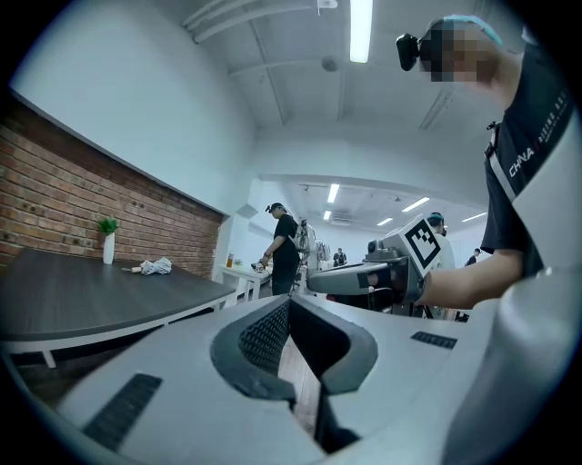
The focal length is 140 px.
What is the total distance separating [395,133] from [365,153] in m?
0.81

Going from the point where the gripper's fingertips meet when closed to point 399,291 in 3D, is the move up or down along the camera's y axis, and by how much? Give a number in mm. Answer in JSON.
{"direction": "down", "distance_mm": 21}

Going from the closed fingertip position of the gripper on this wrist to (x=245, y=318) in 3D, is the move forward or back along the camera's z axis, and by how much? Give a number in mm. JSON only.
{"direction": "back", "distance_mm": 39}

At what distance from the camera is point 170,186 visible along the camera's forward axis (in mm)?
930

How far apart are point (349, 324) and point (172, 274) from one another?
1191mm

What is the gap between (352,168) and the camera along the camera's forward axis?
1.72 m

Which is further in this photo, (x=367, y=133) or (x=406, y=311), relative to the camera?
(x=367, y=133)

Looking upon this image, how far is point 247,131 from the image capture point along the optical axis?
1.88m

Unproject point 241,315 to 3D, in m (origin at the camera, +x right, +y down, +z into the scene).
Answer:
(-0.030, 0.052, 0.074)

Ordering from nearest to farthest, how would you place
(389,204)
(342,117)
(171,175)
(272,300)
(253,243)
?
(272,300), (171,175), (342,117), (253,243), (389,204)

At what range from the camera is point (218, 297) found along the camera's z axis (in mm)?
723

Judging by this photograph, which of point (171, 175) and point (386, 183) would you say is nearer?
point (171, 175)

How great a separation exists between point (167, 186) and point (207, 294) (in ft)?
3.21

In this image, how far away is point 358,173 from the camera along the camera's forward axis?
5.548ft

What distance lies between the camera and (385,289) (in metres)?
0.14

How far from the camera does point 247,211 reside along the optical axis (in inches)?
78.39

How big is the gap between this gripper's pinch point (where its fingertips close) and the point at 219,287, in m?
0.97

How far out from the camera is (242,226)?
204.1 cm

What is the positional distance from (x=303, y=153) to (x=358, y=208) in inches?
141.19

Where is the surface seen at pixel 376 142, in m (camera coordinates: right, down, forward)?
(1.346, -1.380, 1.708)

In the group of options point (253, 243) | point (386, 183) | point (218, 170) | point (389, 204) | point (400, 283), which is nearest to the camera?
point (400, 283)

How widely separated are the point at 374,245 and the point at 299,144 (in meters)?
2.20

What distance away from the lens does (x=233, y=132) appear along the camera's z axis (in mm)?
1555

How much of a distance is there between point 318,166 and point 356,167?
0.54 m

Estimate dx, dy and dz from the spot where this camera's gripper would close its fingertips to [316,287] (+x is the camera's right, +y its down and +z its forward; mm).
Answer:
(23, 12, 40)

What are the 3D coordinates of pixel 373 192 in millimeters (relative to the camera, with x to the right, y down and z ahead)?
(2367, -1103, 3499)

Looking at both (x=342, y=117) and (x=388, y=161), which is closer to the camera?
(x=388, y=161)
